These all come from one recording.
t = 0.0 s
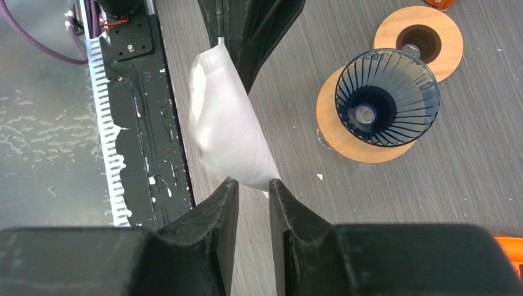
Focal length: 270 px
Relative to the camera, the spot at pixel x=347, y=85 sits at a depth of 27.7 centimeters.
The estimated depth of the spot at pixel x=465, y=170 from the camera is 37.4 centimeters.
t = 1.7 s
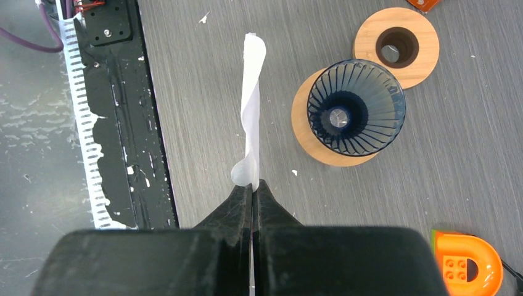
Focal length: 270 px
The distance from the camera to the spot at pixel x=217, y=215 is 9.1 centimeters.
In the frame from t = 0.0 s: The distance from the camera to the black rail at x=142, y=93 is 43.2 centimeters.
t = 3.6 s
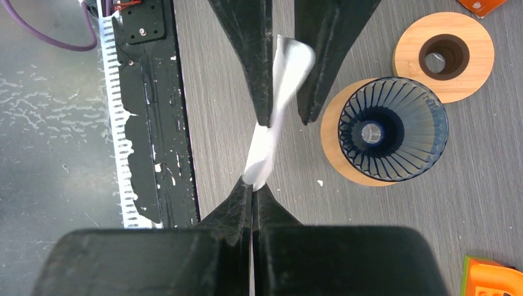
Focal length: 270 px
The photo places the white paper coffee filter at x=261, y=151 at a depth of 12.7 centimeters.
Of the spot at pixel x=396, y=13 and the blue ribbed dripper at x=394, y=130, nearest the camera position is the blue ribbed dripper at x=394, y=130.
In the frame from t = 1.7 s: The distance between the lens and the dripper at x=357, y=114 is 31.5 centimeters.
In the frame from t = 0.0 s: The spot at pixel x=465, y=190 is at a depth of 37.1 centimeters.
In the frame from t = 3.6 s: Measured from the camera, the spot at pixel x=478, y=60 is 34.1 centimeters away.
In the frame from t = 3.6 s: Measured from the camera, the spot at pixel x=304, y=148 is 39.9 centimeters away.
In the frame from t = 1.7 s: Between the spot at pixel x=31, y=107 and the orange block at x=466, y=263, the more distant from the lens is the spot at pixel x=31, y=107.
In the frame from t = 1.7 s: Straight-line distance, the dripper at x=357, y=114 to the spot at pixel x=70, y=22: 46.6 centimeters.
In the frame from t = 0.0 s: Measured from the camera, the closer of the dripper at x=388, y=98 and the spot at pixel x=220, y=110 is the spot at pixel x=220, y=110.
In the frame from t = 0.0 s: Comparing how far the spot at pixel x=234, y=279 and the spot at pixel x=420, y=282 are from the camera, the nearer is the spot at pixel x=420, y=282.
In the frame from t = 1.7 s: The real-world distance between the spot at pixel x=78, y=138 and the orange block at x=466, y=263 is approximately 60.1 centimeters.
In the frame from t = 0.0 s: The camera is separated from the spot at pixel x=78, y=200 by 42.0 centimeters.
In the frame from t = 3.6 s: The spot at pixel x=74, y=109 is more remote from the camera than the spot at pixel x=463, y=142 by 8.1 centimeters.
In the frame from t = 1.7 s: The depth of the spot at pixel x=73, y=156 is 42.0 centimeters.
